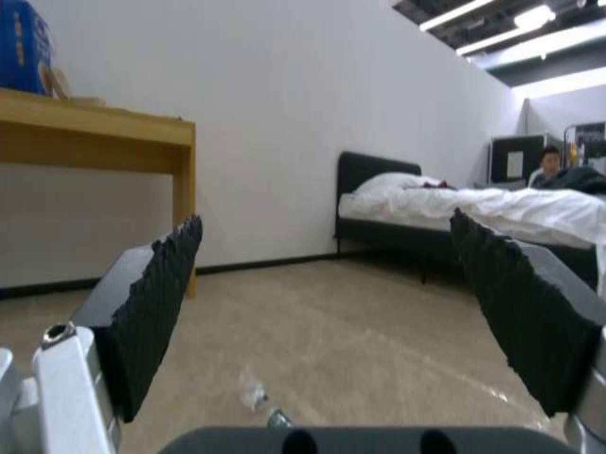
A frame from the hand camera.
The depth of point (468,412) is 0.9 m.
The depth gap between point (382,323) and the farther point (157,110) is 0.5 m.
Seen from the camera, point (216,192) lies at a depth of 2.3 m.
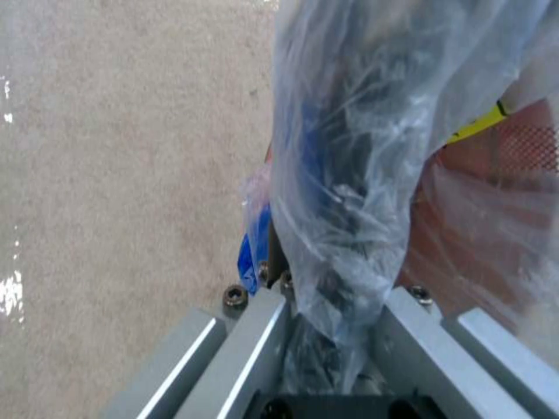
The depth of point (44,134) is 0.4 m.
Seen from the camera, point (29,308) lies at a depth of 0.4 m.
